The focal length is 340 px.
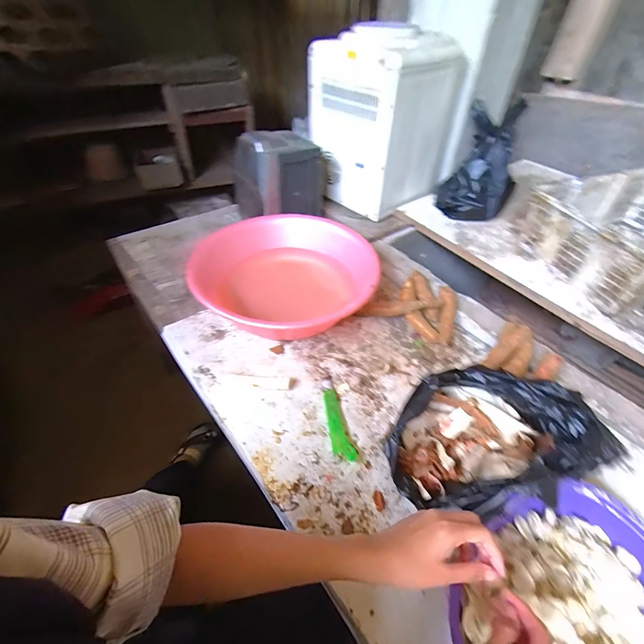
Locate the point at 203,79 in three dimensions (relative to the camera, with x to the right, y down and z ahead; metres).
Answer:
(-0.658, -1.345, 1.876)

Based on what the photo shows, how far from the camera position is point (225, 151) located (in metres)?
2.136

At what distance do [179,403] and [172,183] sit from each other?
1.438 metres

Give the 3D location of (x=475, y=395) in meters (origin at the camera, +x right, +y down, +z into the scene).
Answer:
(0.264, 0.127, 0.581)

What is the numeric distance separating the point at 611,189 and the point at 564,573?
986 millimetres

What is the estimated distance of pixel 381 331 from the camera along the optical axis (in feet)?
2.548

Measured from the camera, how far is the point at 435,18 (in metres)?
0.999

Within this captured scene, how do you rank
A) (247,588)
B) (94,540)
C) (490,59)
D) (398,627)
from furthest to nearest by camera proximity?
(490,59), (398,627), (247,588), (94,540)

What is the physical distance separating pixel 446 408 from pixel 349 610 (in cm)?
30.8

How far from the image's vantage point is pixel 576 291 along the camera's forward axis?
0.825 m

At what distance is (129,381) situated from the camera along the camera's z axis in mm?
1339

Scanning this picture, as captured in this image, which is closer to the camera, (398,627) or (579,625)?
(579,625)

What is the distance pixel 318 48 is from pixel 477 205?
24.64 inches

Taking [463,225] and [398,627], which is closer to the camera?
[398,627]

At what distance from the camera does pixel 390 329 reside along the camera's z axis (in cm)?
77.8

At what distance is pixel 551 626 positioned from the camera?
0.357 m

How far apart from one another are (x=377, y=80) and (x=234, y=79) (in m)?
1.471

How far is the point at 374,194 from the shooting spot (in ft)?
3.265

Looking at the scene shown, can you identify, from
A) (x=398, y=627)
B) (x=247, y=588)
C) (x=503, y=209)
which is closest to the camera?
(x=247, y=588)

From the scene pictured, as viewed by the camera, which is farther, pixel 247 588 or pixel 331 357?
pixel 331 357

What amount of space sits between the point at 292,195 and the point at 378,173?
0.257 meters

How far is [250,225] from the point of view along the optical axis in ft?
2.943

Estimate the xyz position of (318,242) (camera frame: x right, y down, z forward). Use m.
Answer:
(-0.008, -0.207, 0.879)
